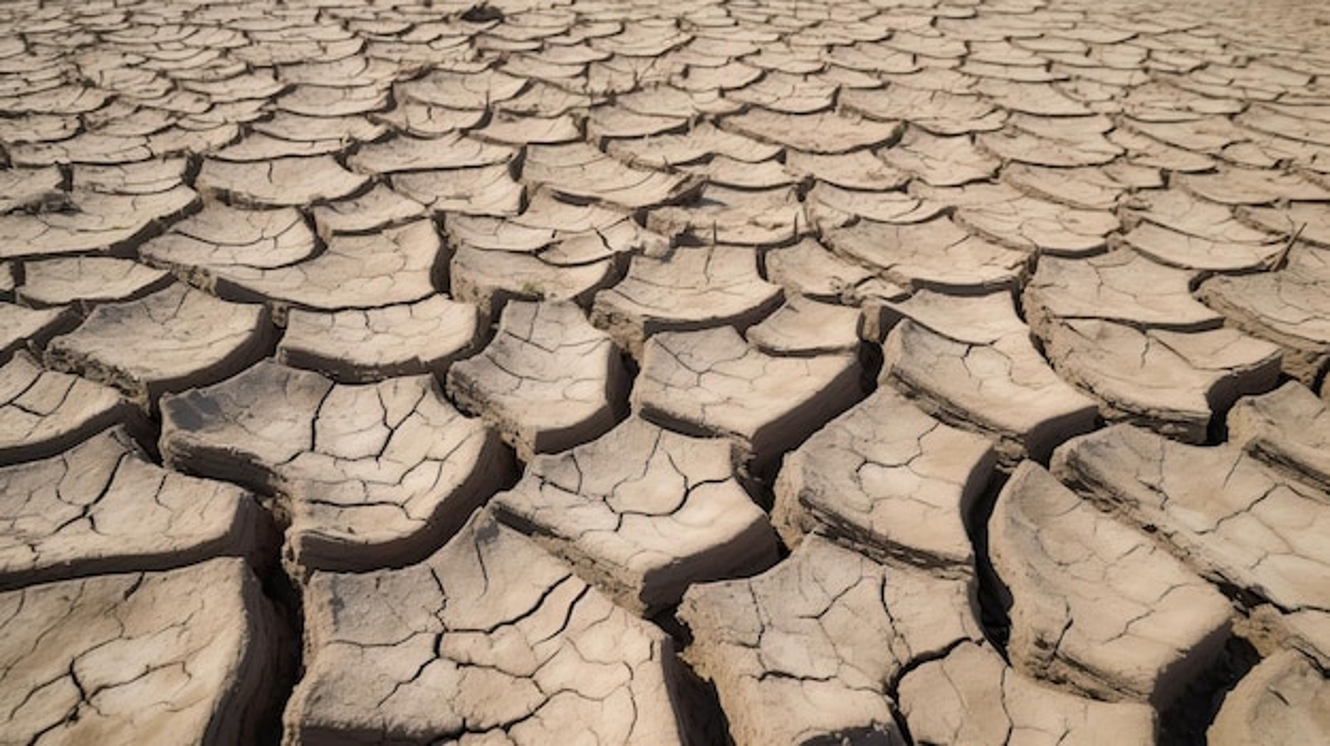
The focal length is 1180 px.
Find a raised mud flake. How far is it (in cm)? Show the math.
Pixel: (340, 460)
Edges: (162, 417), (489, 494)
Apparent size = sqrt((489 - 162)**2 + (494 - 417)**2) = 336 px
Real size ~ 28.0 cm
Distance = focal length * real size / apparent size = 1180 * 28.0 / 336 = 98.3 cm
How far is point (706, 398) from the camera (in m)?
1.078
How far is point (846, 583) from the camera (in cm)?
89.5
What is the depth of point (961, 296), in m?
1.276
